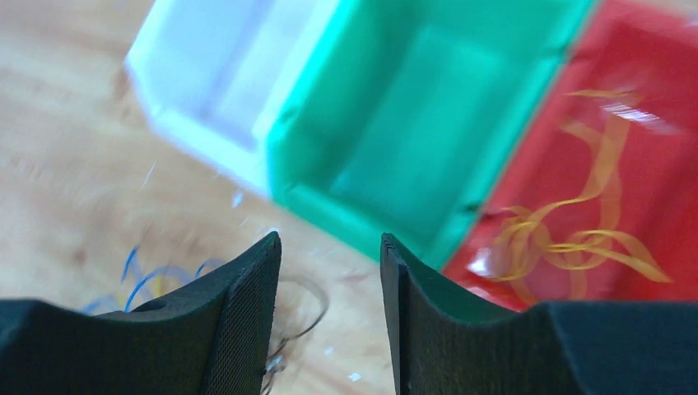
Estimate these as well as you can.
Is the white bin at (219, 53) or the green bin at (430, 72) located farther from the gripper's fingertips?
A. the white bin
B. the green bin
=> A
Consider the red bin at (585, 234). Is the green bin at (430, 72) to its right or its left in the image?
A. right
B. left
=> B
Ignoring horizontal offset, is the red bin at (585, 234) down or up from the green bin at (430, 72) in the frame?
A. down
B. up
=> A
